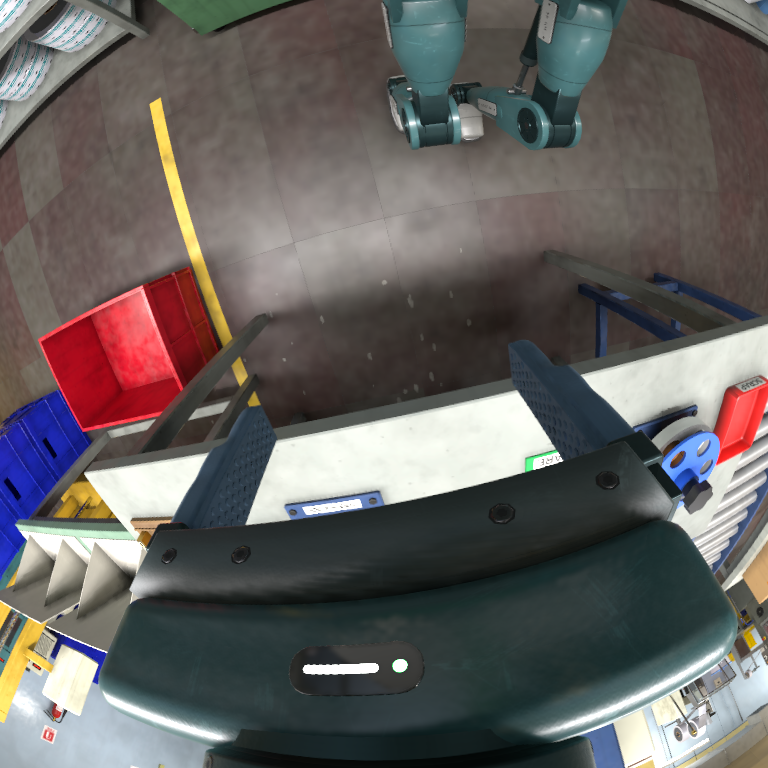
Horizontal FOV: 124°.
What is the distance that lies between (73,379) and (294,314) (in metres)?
0.933

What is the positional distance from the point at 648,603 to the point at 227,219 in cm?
126.1

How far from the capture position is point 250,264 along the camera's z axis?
1.085m

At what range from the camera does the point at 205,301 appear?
1137 mm

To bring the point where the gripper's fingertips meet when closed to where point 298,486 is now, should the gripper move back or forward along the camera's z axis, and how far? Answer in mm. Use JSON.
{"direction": "forward", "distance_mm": 238}

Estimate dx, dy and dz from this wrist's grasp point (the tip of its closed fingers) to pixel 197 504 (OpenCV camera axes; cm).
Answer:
(-6.0, 3.4, -5.5)

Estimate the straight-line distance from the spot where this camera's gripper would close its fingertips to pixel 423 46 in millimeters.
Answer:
503

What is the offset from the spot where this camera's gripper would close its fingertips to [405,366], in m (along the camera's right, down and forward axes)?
(0.076, -0.067, 1.117)

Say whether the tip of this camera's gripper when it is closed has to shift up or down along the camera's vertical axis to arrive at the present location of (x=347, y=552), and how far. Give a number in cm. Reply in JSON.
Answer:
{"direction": "down", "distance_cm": 2.5}

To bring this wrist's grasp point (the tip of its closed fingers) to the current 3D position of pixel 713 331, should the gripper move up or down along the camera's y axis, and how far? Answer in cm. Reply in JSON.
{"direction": "up", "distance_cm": 7.4}

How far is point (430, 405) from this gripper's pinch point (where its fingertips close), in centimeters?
20.7

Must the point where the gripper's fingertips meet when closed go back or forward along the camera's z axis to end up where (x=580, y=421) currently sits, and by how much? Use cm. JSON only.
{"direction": "back", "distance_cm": 6.5}

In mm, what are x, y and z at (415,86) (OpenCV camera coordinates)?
(50, -473, 424)

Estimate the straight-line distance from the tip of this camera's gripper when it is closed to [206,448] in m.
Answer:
0.320

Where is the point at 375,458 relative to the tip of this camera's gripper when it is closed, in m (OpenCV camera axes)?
(-0.010, 0.075, 0.219)

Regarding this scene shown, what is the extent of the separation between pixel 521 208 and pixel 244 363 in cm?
112.0

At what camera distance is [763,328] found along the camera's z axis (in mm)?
297

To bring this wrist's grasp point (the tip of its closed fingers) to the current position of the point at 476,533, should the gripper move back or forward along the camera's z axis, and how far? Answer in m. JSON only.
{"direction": "back", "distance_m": 0.099}

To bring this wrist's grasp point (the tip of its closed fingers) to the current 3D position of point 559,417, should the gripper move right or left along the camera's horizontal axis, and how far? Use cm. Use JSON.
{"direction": "right", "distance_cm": 5.3}

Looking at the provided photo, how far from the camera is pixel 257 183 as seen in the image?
96.0cm
